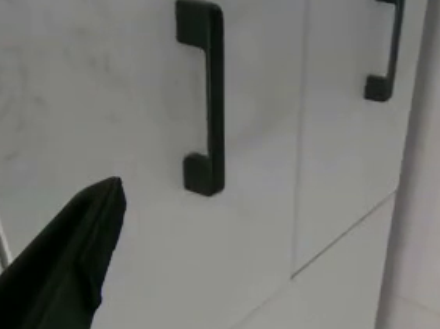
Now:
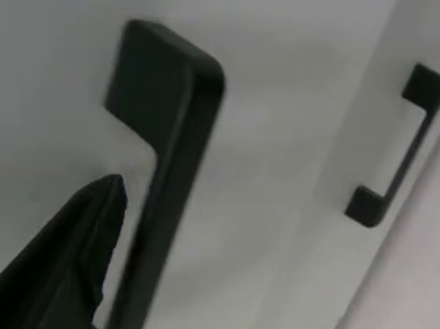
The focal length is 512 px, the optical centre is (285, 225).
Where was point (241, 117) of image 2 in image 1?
[272, 40]
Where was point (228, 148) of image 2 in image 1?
[270, 60]
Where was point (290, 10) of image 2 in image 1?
out of view
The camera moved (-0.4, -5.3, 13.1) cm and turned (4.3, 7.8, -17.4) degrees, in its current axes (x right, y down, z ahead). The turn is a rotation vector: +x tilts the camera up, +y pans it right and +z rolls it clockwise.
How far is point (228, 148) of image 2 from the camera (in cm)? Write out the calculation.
In image 1: (270, 60)
Lens distortion: small
Without the rotation = (270, 60) rotated by (-4.3, -7.8, 17.4) degrees = (246, 93)
Shift in y = 93 - 148 = -55 px
Pixels from centre = 93 - 225 = -132 px
Depth = (focal length * move down - pixels from centre * move ahead) / shift = (512 * (-5.3) - (-132) * 13.1) / (-55) = (-2713.6 - (-1729.2)) / (-55) = -984.4 / (-55) = 17.9 cm
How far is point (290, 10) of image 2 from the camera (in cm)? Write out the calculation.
In image 1: out of view, so can't triangulate
Depth ≈ 15.5 cm
